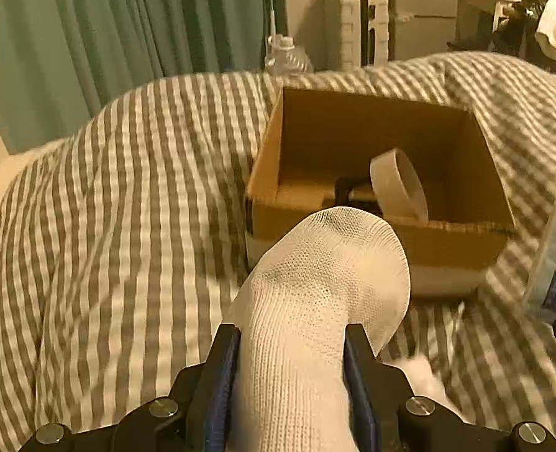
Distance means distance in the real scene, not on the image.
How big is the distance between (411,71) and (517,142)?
21.7 centimetres

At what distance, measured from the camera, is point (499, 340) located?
260 mm

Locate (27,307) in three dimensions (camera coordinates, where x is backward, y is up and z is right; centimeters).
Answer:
(-31.5, -7.8, -24.9)

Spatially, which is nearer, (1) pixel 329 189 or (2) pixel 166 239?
(2) pixel 166 239

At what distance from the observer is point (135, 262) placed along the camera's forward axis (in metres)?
0.299

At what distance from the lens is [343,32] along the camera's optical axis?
1767 mm

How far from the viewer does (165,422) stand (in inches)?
2.83

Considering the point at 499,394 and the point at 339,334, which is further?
the point at 499,394

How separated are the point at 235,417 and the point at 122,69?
6.314 ft

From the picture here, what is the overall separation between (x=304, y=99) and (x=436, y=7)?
189.6 cm

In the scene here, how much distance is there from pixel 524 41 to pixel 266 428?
173.8 centimetres

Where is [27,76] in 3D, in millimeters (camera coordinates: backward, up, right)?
(-891, 448, -741)

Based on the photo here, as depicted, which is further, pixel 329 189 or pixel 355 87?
pixel 355 87

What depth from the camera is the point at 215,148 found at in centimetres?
44.2

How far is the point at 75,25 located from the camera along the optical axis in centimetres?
117.4

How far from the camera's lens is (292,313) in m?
0.106

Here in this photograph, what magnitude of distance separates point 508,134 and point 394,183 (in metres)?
0.209

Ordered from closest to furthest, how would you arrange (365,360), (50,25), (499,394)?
(365,360) → (499,394) → (50,25)

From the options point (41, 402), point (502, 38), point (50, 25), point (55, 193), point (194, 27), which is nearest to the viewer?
point (41, 402)

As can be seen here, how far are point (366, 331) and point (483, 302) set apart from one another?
24.3cm

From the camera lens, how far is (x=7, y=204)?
46.1 centimetres

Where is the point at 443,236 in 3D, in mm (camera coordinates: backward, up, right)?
(-268, -7, 124)

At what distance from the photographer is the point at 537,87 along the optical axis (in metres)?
0.456
